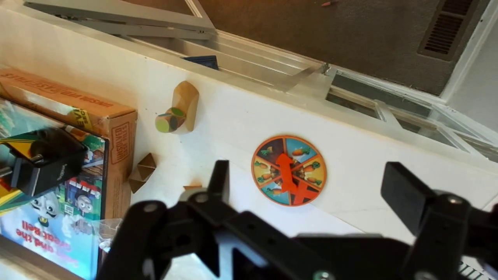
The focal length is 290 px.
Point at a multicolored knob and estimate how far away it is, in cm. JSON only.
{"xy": [171, 120], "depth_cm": 32.4}
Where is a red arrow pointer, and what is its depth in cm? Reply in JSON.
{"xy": [286, 174], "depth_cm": 35.7}
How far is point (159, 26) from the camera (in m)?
0.958
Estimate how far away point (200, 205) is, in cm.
11.0
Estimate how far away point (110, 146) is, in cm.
37.8
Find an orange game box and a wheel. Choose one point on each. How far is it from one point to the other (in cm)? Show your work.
Orange game box: at (120, 136), depth ≈ 38.4 cm
Wheel: at (313, 171), depth ≈ 35.1 cm
Offset across the image ≈ 25.6 cm
Depth offset = 38.4 - 35.1 = 3.3 cm
Total distance = √(offset across the image² + depth offset²) = √(25.6² + 3.3²) = 25.8 cm
